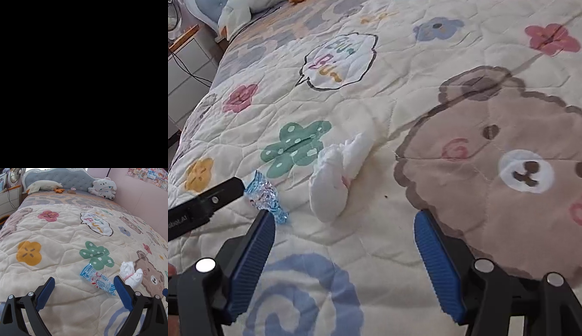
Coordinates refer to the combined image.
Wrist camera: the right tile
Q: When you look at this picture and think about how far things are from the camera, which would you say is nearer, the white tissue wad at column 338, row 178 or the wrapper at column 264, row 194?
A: The white tissue wad.
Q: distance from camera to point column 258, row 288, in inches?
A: About 7.5 inches.
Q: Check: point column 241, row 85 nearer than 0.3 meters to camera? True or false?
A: False.
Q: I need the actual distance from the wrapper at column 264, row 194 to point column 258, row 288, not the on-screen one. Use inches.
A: About 4.0 inches.
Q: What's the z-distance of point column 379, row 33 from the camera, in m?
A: About 0.418 meters.
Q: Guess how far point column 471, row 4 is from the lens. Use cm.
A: About 38.6 centimeters.
